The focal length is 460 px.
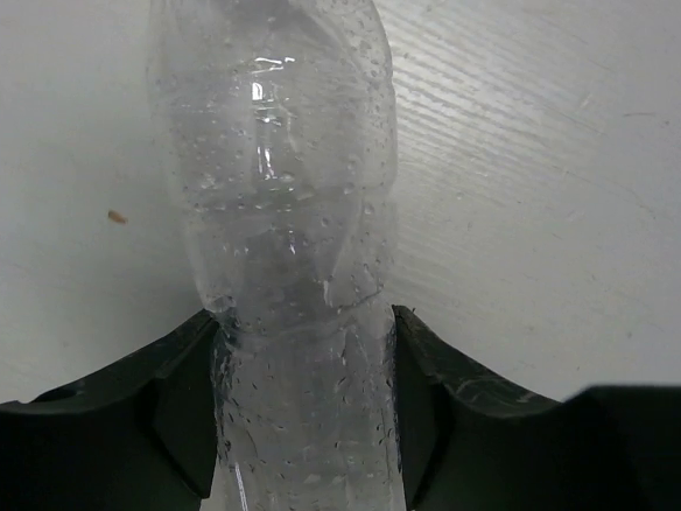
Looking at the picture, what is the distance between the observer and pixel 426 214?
0.163 meters

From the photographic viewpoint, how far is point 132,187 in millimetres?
157

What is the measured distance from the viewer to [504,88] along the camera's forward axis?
0.154 metres

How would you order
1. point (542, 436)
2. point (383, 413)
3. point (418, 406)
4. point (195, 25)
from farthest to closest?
point (383, 413)
point (195, 25)
point (418, 406)
point (542, 436)

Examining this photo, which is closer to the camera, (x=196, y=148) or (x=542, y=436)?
(x=542, y=436)

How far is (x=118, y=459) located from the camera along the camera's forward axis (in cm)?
6.6

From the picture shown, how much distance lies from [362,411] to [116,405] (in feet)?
0.339

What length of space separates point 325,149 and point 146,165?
0.062 metres

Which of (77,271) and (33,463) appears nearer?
(33,463)

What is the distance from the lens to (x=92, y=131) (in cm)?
15.2

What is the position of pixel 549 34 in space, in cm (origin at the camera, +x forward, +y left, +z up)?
(15.1, -6.8, 7.2)

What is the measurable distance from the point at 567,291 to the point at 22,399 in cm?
21.4

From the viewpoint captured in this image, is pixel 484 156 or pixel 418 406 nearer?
pixel 418 406

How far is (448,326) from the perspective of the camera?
17.3 centimetres

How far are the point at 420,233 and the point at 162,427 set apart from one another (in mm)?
110

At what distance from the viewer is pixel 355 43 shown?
146 millimetres

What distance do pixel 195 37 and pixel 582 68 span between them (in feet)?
0.413

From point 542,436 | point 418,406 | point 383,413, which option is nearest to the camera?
point 542,436

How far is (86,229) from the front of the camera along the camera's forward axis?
0.523 feet

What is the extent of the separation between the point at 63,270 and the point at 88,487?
124mm

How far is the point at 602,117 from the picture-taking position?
0.158 m

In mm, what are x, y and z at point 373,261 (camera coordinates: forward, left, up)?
(160, -11, -2)

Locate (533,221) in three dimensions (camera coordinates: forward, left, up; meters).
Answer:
(0.165, -0.069, 0.012)
